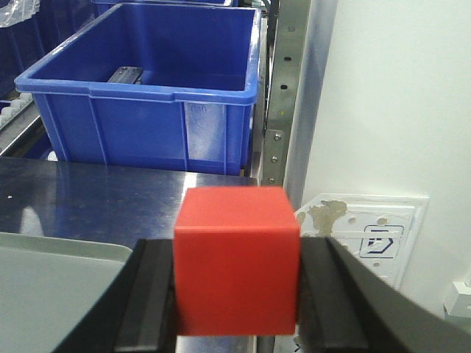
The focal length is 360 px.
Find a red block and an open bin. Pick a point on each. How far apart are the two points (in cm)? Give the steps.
Red block: at (237, 268), depth ≈ 9.3 cm
Open bin: at (148, 88), depth ≈ 51.1 cm
Offset in the image plane ≈ 17.9 cm
Depth offset = 51.1 − 9.3 = 41.8 cm
Total distance = √(offset in the image plane² + depth offset²) = √(17.9² + 41.8²) = 45.5 cm
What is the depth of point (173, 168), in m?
0.602
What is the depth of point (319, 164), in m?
0.809
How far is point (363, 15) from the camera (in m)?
0.660
